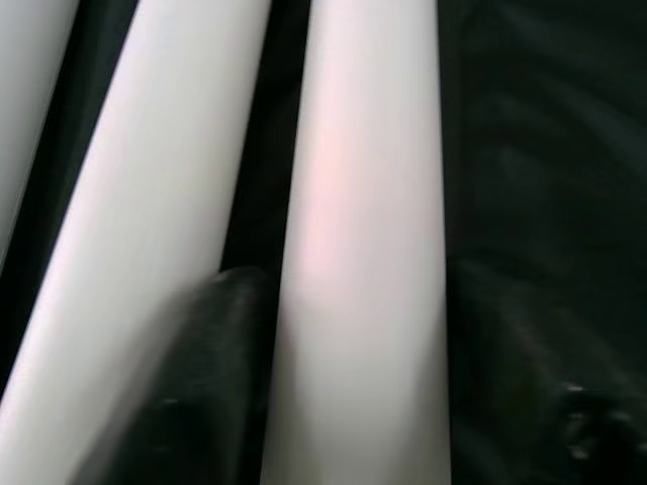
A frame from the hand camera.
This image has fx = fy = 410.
distance camera the surface at (x=394, y=341)
Answer: around 7.6 cm
distance camera the surface at (x=247, y=86)
Answer: around 10.9 cm
distance camera the surface at (x=133, y=300)
Answer: around 7.6 cm
